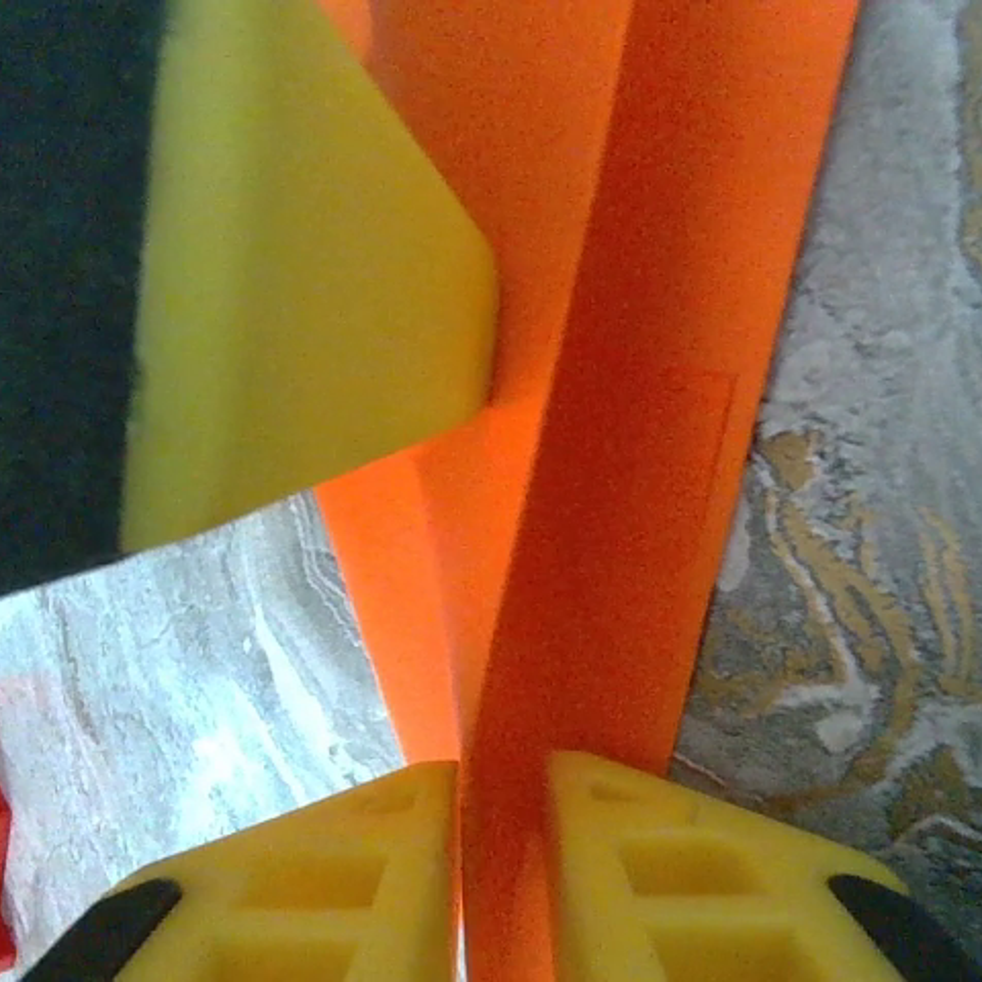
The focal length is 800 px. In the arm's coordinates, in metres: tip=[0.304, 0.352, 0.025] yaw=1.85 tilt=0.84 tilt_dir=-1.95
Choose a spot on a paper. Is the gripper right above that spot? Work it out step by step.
Paper: at (657, 410)
Where the gripper would land: (508, 792)
Error right in the image: about 0.021 m
Error up in the image: about 0.043 m
Image right, in the arm's axes = (cos(yaw), sin(yaw)) = (cos(1.85), sin(1.85)) = (-0.276, 0.961)
Image up, in the arm's axes = (-sin(yaw), cos(yaw)) = (-0.961, -0.276)
Move = error right * image right + error up * image up = 0.021 * (-0.276, 0.961) + 0.043 * (-0.961, -0.276) = (-0.047, 0.008) m
New position = tip + move = (0.304, 0.352) + (-0.047, 0.008) = (0.257, 0.360) m
Distance to move = sqrt((-0.047)^2 + 0.008^2) = 0.048 m
Lined up (within 0.02 m)? 0.048 >= 0.02, so no
